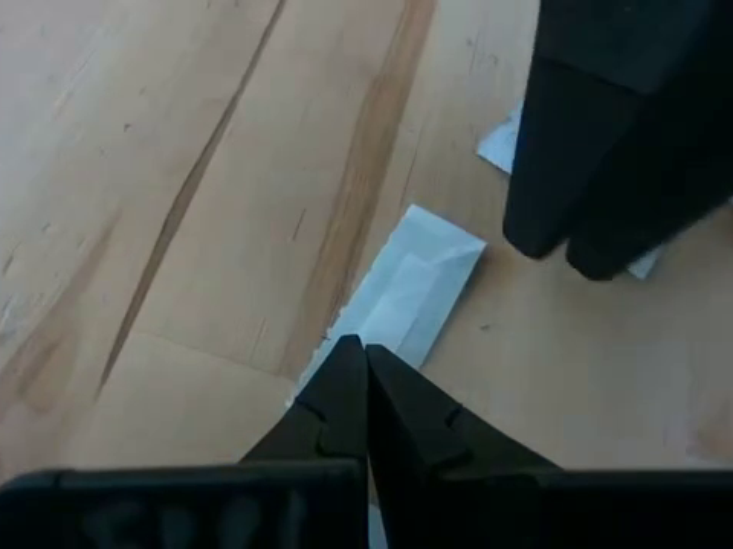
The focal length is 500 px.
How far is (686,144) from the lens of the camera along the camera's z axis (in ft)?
0.300

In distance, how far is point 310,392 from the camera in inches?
3.15

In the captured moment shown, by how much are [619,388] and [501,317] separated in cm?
3.2

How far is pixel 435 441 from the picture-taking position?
0.066 meters

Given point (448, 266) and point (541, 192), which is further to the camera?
point (448, 266)

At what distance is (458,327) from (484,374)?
0.012 meters

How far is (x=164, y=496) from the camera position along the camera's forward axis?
3.4cm

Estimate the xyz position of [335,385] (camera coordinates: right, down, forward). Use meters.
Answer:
(-0.005, 0.019, 0.083)

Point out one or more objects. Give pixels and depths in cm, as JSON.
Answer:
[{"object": "small pale narrow paper packet", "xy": [411, 290], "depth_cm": 11.8}]

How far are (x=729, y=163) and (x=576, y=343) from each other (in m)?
0.048

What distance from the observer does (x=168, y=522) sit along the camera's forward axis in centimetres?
3.5

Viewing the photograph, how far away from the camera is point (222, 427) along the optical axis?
0.102m

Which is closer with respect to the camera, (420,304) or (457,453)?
(457,453)

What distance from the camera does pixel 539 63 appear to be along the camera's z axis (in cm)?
8.9

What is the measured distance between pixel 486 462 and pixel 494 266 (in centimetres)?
6.9

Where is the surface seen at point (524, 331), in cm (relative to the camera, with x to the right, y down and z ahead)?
(3.7, 1.4, 12.0)

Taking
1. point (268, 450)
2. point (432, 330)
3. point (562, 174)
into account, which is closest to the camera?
point (268, 450)

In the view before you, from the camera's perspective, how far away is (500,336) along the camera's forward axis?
11.9 centimetres
